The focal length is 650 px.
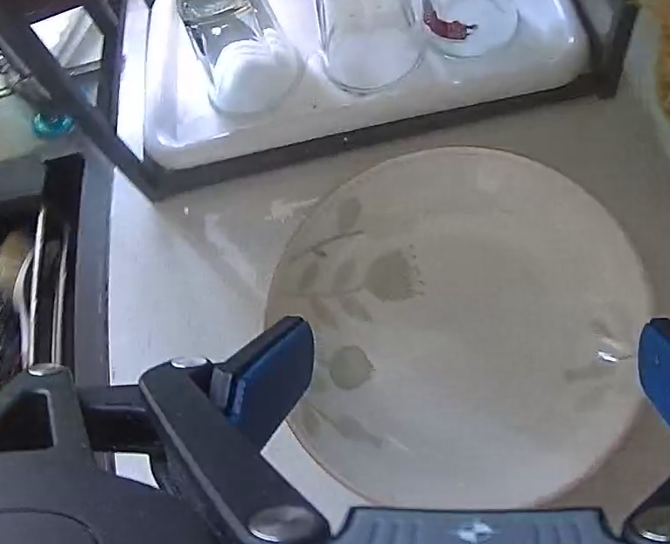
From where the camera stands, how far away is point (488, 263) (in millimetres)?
326

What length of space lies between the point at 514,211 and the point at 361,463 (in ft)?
0.486

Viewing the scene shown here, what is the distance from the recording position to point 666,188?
12.66 inches

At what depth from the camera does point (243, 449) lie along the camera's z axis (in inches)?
3.24

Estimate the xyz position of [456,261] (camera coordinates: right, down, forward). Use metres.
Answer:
(0.061, -0.005, 0.330)

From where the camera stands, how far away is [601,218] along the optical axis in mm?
298

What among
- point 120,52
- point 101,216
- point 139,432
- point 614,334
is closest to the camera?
point 139,432

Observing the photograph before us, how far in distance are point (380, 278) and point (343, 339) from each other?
37 millimetres

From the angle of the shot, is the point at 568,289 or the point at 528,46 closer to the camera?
the point at 568,289

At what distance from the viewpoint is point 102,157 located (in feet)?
1.294

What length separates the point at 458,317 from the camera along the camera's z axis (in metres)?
0.321

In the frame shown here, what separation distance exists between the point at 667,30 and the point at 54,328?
368 mm

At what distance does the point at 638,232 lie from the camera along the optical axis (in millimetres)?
317

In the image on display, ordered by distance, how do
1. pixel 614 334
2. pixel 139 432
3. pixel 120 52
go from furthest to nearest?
pixel 120 52, pixel 614 334, pixel 139 432

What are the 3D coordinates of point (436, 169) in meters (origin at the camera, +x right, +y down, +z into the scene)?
(0.050, -0.051, 0.323)

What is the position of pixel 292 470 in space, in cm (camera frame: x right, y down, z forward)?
(-2.4, 9.7, 31.3)

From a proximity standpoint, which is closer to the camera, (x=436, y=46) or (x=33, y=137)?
(x=436, y=46)

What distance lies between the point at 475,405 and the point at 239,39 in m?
0.236

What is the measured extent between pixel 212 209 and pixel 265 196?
1.24 inches

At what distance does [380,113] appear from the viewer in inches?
13.75

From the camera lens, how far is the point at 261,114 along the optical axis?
36.7cm

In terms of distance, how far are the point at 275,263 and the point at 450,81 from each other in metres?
0.137

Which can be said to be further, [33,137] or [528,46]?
[33,137]
